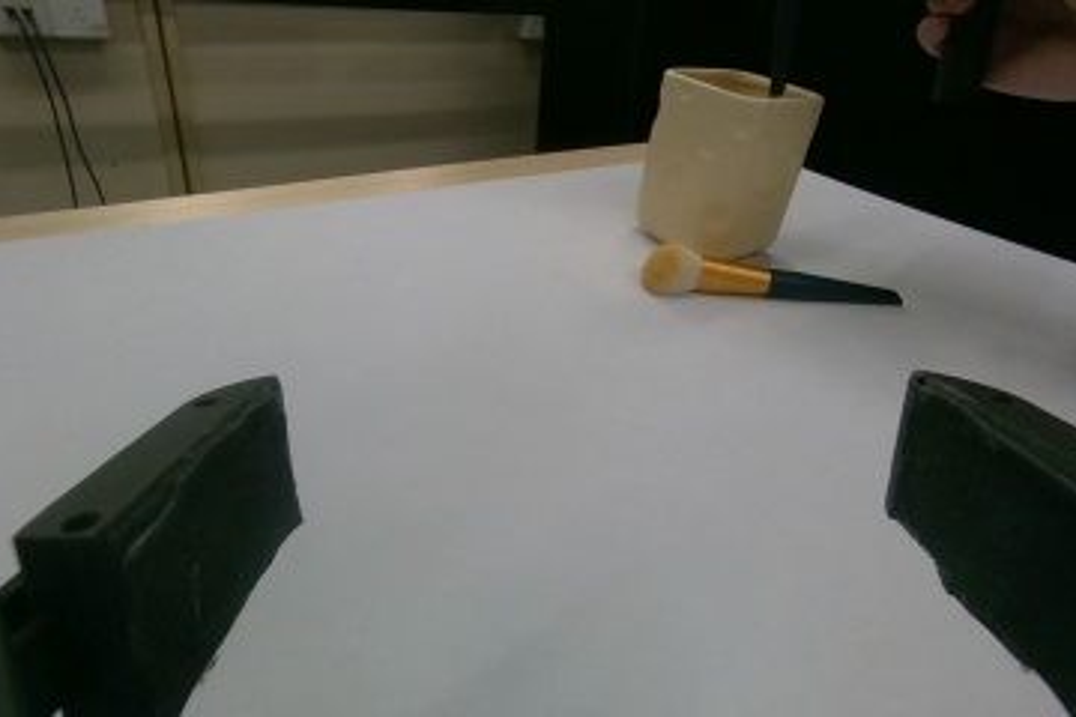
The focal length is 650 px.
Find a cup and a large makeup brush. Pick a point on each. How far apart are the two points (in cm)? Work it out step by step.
Cup: at (730, 135), depth ≈ 37.9 cm
Large makeup brush: at (676, 273), depth ≈ 37.8 cm
Gap across the image ≈ 8.7 cm
Depth gap = 37.9 - 37.8 = 0.1 cm
Straight-line distance = √(gap across the image² + depth gap²) = √(8.7² + 0.1²) = 8.7 cm
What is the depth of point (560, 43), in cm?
130.6
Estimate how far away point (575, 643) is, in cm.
18.9
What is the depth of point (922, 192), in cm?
85.8
